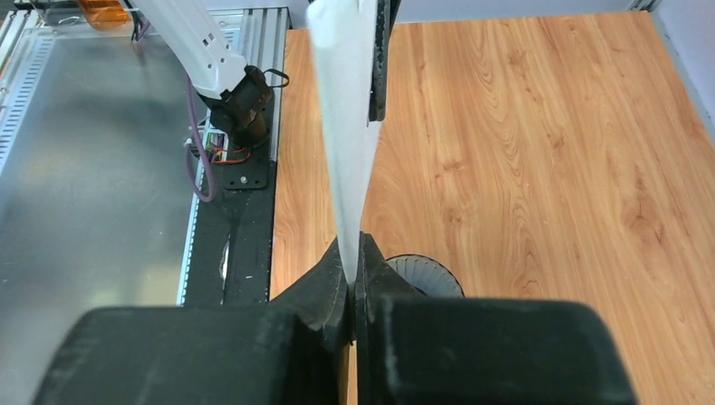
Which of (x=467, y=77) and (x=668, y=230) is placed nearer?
(x=668, y=230)

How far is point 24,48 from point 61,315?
0.569m

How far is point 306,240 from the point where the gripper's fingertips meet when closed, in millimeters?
400

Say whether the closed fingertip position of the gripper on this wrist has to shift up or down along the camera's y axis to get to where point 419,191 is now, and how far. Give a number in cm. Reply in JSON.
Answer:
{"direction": "up", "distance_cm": 3.1}

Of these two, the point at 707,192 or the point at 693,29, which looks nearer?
the point at 707,192

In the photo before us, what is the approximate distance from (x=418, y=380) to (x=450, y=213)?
538 mm

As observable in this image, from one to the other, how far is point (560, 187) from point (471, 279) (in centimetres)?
20.9

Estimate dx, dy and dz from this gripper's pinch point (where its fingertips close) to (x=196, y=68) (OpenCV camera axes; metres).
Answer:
(-0.186, -0.178, 0.290)

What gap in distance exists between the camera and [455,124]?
61.3cm

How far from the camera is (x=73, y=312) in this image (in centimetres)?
50.8

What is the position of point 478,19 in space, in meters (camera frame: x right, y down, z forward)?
(0.248, -0.359, 0.714)

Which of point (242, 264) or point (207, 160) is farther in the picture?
point (207, 160)

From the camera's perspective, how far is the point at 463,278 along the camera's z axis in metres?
0.511

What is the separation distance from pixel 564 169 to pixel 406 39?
37.1 cm

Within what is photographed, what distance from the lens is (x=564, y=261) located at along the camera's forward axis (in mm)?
514

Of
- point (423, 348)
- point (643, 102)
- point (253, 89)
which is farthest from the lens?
point (643, 102)

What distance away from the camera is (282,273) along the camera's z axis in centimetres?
52.3

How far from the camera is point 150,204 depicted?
0.571 m

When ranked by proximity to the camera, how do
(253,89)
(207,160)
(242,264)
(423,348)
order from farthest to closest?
(207,160) → (242,264) → (253,89) → (423,348)

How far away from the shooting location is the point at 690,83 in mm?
630

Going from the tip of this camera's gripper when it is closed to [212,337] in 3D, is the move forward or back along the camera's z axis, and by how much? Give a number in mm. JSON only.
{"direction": "back", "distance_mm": 117}

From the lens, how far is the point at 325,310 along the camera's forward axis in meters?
0.074

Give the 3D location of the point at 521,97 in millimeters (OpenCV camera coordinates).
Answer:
(294, -180, 630)

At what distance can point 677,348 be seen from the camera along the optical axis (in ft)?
1.520

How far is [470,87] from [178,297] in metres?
0.584

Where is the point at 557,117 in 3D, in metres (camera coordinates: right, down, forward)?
(0.346, -0.140, 0.610)
